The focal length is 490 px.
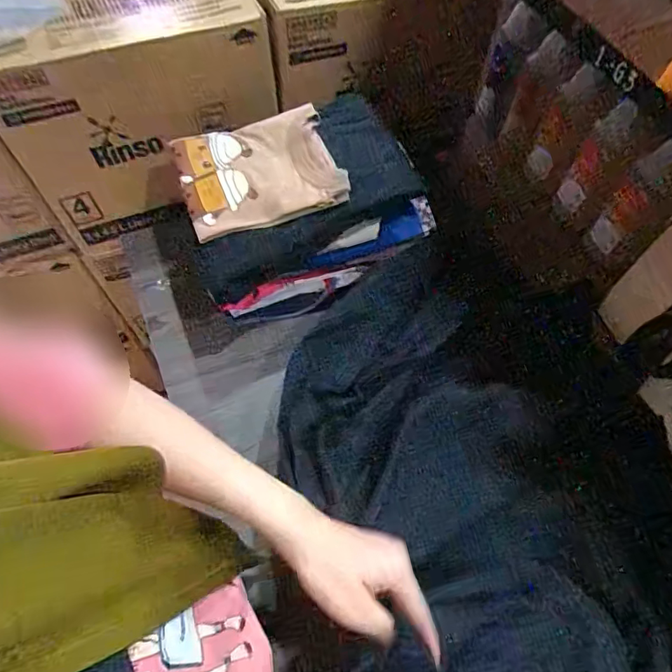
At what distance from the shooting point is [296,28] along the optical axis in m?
0.717

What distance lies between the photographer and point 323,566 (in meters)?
0.369

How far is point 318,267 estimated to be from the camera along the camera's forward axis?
71.3 cm

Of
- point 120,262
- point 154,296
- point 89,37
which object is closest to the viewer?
point 89,37

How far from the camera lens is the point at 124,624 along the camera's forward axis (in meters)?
0.263

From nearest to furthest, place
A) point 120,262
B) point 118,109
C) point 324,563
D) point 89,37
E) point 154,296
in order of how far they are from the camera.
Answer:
1. point 324,563
2. point 89,37
3. point 118,109
4. point 154,296
5. point 120,262

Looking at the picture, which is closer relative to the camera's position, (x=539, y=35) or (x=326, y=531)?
(x=326, y=531)

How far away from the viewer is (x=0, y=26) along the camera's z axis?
631mm

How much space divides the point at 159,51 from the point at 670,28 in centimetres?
79.9

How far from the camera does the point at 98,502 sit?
284 millimetres

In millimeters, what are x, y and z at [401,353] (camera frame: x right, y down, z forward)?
(99, 26, 730)

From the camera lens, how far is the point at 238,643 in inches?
14.80

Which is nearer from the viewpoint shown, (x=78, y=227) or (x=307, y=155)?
(x=307, y=155)

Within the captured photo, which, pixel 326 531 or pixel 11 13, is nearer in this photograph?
pixel 326 531

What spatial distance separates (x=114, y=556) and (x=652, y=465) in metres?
0.918

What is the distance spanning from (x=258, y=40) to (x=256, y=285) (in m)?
0.342

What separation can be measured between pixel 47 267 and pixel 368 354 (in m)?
0.601

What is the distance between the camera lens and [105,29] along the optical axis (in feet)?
2.090

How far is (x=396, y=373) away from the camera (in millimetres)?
722

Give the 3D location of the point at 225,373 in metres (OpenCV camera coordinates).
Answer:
(-0.159, 0.054, 0.717)

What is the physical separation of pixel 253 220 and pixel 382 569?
45.3 cm

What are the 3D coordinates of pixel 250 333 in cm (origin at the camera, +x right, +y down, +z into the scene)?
(-12.9, -0.5, 75.4)

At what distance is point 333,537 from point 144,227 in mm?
694
